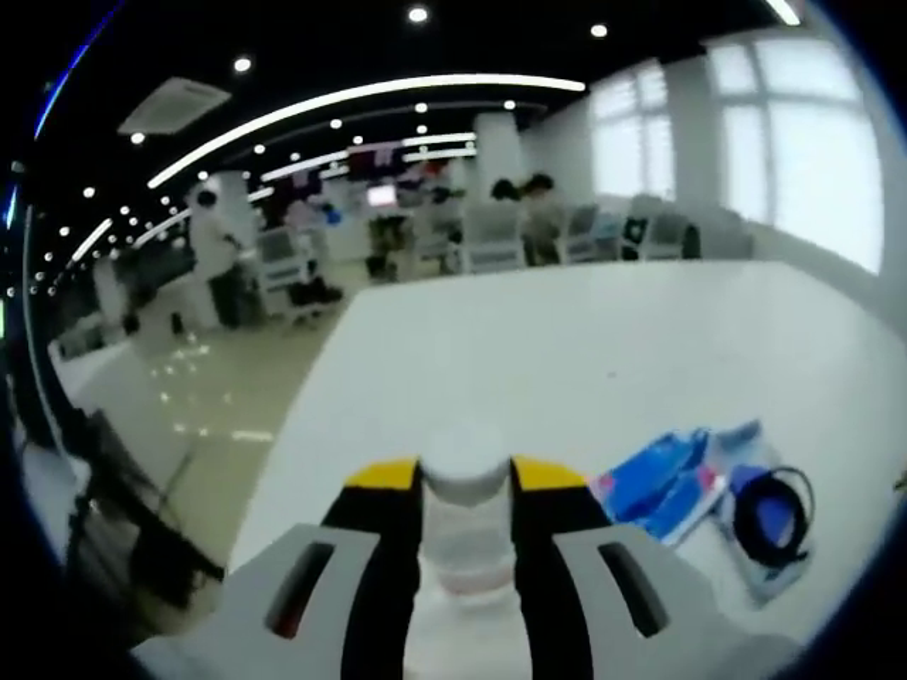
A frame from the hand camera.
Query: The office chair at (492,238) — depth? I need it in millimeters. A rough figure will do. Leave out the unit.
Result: 2226
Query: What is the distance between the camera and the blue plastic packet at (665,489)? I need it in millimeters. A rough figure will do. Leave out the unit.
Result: 198
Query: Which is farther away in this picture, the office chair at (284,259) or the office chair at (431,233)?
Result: office chair at (431,233)
